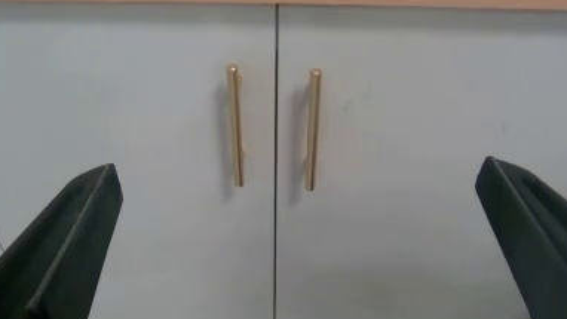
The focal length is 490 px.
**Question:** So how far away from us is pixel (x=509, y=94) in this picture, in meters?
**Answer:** 0.488 meters.

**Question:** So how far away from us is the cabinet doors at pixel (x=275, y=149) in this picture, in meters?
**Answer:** 0.543 meters.

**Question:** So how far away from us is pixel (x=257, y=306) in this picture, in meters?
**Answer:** 0.715 meters.

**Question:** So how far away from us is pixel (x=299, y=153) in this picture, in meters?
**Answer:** 0.544 meters.

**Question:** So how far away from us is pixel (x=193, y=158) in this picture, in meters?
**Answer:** 0.555 meters.

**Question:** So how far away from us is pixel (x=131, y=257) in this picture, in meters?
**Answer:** 0.662 meters.

